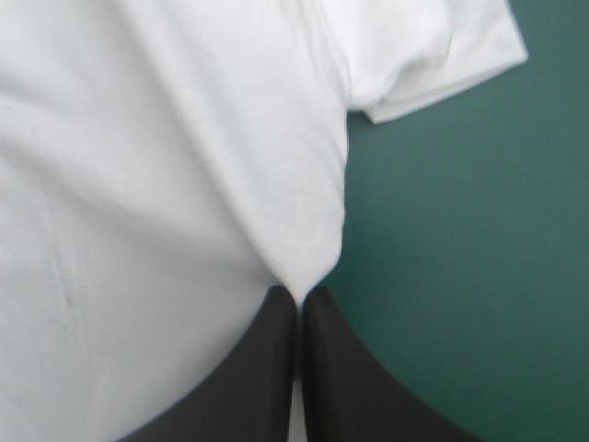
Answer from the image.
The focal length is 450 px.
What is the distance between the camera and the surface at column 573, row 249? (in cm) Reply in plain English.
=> The surface at column 573, row 249 sits 22.2cm from the camera.
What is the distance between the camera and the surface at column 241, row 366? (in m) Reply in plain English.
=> The distance between the lens and the surface at column 241, row 366 is 0.081m.
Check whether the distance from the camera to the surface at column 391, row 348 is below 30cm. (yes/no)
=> yes
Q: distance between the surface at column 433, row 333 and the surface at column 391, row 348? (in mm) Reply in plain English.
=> A straight line from the surface at column 433, row 333 to the surface at column 391, row 348 would be 22mm long.
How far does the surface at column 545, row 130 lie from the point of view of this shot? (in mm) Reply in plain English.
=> The camera is separated from the surface at column 545, row 130 by 215mm.
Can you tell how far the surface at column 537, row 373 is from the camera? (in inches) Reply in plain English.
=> The camera sees the surface at column 537, row 373 at a depth of 9.0in.
